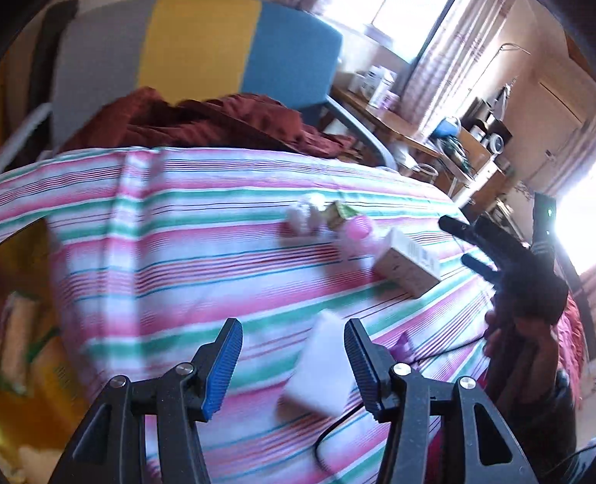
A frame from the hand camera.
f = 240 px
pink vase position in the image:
no pink vase in view
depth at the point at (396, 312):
28.8 centimeters
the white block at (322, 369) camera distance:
18.6 centimeters
